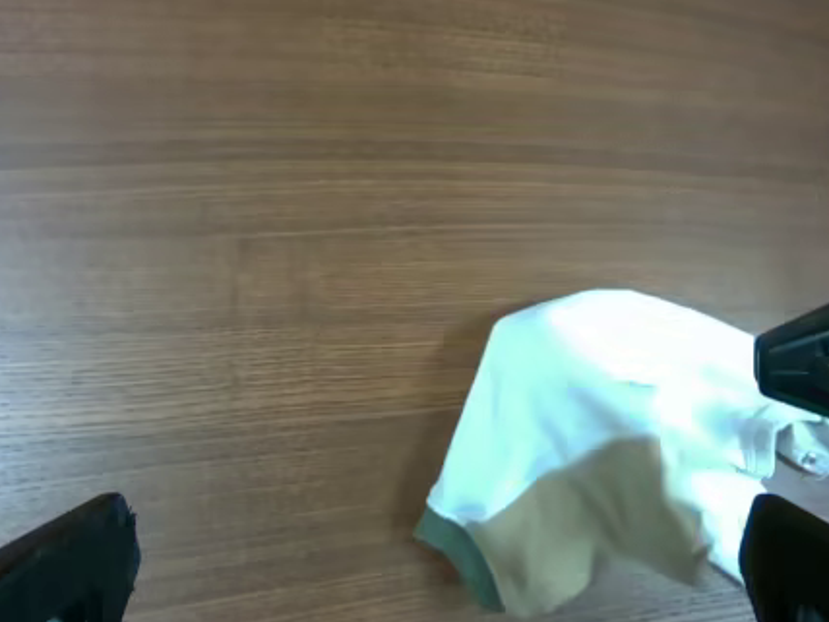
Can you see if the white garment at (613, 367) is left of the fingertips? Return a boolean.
false
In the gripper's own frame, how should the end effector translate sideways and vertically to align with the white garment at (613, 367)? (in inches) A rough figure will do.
Move 4 inches right and 5 inches down.
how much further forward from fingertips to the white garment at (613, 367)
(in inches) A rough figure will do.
It's 10 inches.
